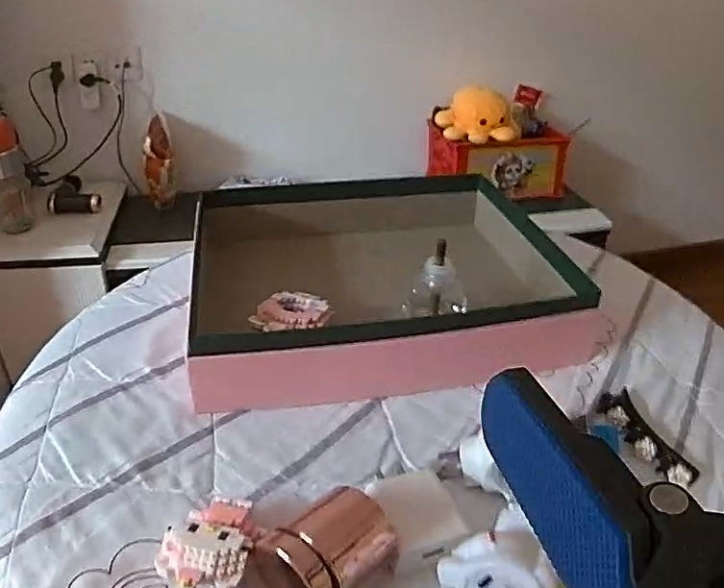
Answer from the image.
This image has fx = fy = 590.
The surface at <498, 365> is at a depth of 39 centimeters.
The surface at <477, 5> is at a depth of 137 centimeters.
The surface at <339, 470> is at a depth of 33 centimeters.
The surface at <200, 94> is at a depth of 132 centimeters.
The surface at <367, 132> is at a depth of 147 centimeters.
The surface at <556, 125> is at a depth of 159 centimeters.
